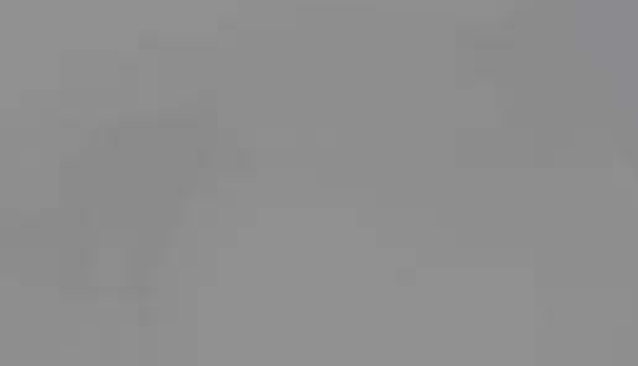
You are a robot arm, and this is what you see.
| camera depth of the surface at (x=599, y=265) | 435 millimetres |
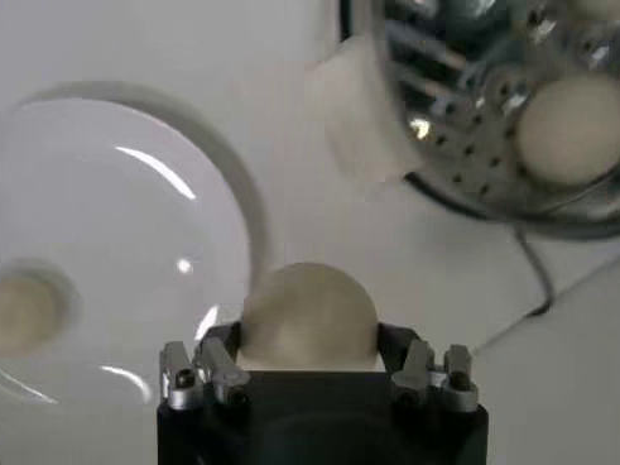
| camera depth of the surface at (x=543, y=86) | 316 millimetres |
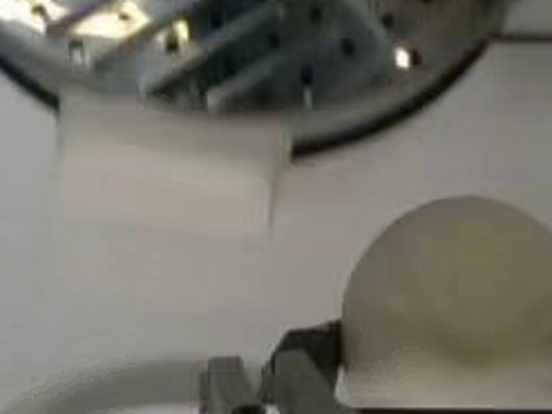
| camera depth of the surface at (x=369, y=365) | 220 millimetres |
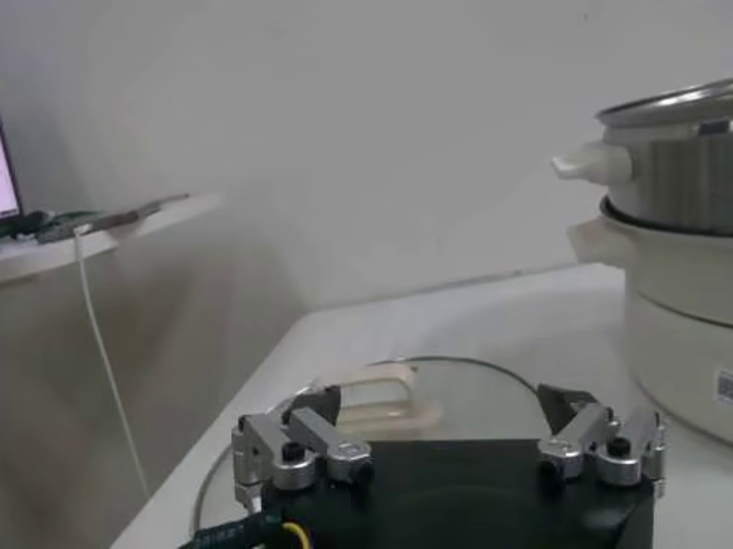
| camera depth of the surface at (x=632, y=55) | 593 millimetres |
